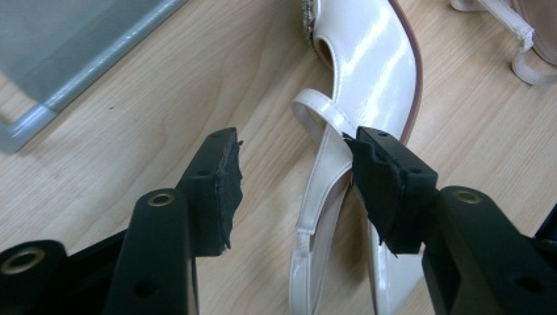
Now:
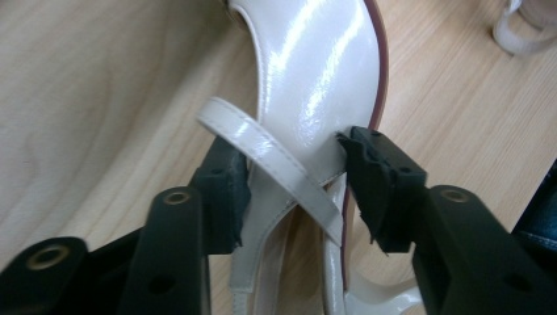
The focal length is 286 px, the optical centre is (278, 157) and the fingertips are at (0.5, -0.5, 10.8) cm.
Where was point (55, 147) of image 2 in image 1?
[180, 126]
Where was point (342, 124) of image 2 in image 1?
[391, 118]
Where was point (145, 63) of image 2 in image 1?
[245, 73]
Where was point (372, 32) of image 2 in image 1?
[412, 55]
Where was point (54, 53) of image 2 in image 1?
[187, 62]
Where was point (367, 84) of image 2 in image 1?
[406, 91]
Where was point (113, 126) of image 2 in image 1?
[219, 115]
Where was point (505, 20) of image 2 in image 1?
[522, 57]
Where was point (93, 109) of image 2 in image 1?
[208, 102]
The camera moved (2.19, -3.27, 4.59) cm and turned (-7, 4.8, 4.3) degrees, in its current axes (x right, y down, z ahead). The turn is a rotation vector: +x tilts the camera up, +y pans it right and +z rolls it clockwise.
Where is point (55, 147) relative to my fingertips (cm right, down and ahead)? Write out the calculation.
Same point in image 1: (180, 126)
Lens distortion: small
Corrected for the turn = (180, 126) rotated by (7, -4.8, -4.3) degrees = (147, 97)
Shift in x = 147 − 55 = 92 px
Pixels from centre = 147 − 278 = -131 px
Depth = (focal length × move right − pixels from centre × move ahead) / shift = (286 × 2.19 − (-131) × 4.59) / 92 = (626.34 − (-601.29)) / 92 = 1227.63 / 92 = 13.3 cm
Right of the camera ≈ -10.5 cm
Down from the camera ≈ -0.5 cm
Offset = (right, down, depth) − fingertips = (-10.5, -0.5, 13.3) − (0.5, -0.5, 10.8) = (-11.0, 0.0, 2.5) cm
Between the fingers? no
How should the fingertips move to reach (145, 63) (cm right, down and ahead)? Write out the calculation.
Same point in image 1: (245, 73)
Lens distortion: small
Corrected for the turn = (245, 73) rotated by (7, -4.8, -4.3) degrees = (210, 36)
Shift in x = 210 − 145 = 65 px
Pixels from centre = 210 − 278 = -68 px
Depth = (focal length × move right − pixels from centre × move ahead) / shift = (286 × 2.19 − (-68) × 4.59) / 65 = (626.34 − (-312.12)) / 65 = 938.46 / 65 = 14.4 cm
Right of the camera = (x − centre x) × depth / focal length = (145 − 278) × 14.4 / 286 = -6.7 cm
Down from the camera = (y − centre y) × depth / focal length = (63 − 157) × 14.4 / 286 = -4.7 cm
Offset = (right, down, depth) − fingertips = (-6.7, -4.7, 14.4) − (0.5, -0.5, 10.8) = (-7.2, -4.2, 3.6) cm
Between the fingers? no
